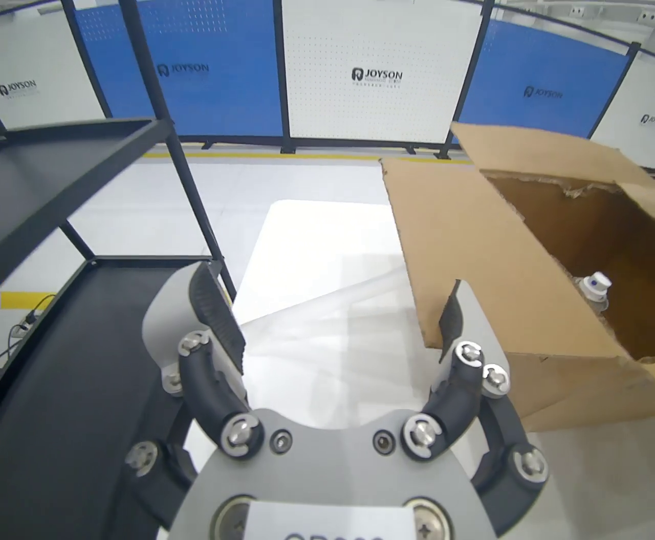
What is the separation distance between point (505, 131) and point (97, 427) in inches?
32.02

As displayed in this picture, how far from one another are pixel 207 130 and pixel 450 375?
264.8 centimetres

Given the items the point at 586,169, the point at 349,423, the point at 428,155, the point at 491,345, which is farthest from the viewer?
the point at 428,155

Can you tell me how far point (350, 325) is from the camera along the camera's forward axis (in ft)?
1.038

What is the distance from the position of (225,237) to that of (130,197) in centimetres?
86.8

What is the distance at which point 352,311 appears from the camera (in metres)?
0.330

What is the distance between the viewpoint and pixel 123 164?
1.082 ft

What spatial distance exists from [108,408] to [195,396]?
546 millimetres

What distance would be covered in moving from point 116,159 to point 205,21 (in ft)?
6.868

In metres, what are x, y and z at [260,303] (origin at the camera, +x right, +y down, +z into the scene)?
(-0.095, 0.045, 0.333)

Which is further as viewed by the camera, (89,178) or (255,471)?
(89,178)

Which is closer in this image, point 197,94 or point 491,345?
point 491,345

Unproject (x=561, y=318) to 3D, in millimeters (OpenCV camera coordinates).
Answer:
(134, 28, 134)

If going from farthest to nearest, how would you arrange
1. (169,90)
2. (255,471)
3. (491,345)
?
(169,90)
(491,345)
(255,471)

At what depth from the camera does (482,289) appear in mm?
148

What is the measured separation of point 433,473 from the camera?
0.170 feet

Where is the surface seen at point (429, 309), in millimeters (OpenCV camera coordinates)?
(55, 22, 137)

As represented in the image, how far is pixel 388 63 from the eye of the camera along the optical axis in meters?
1.814

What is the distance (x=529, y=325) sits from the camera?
0.132 m

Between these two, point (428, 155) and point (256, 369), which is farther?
point (428, 155)

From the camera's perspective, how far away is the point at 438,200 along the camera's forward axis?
21.6 centimetres

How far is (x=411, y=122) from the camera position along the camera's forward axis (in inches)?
83.34

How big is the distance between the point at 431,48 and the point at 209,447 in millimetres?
2531
